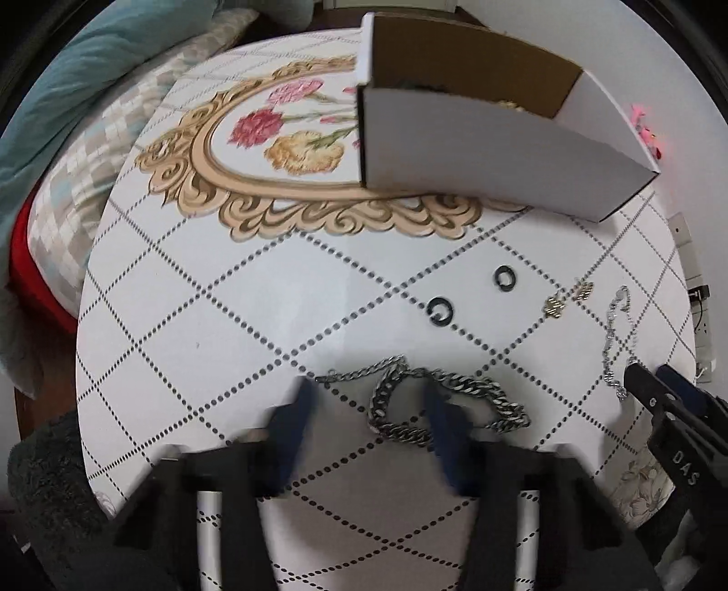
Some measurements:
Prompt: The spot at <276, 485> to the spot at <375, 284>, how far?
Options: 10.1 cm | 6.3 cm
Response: 10.1 cm

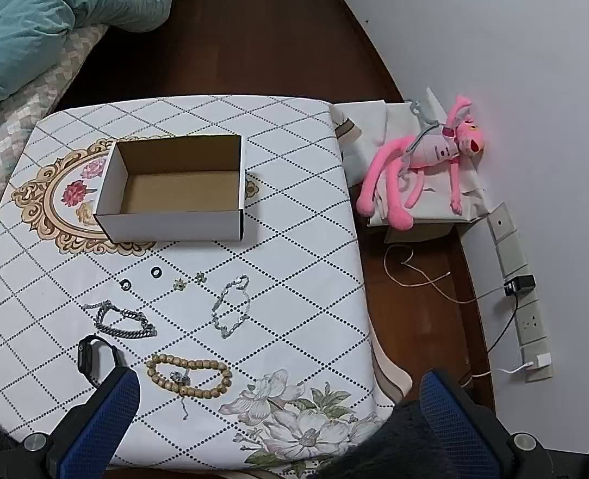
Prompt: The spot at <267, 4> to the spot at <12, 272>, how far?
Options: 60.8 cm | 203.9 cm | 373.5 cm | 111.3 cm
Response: 203.9 cm

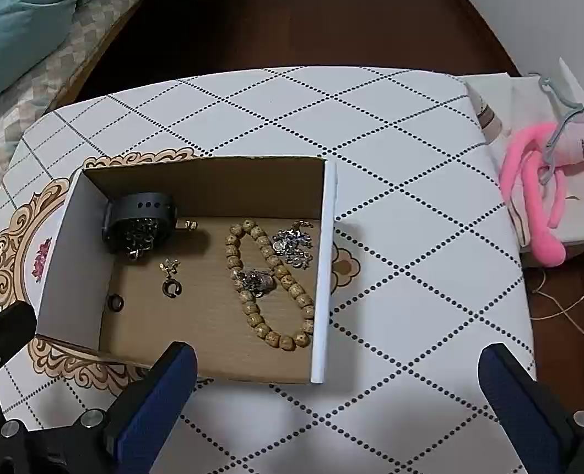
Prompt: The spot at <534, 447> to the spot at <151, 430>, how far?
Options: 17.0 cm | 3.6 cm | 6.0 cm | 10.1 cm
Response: 10.1 cm

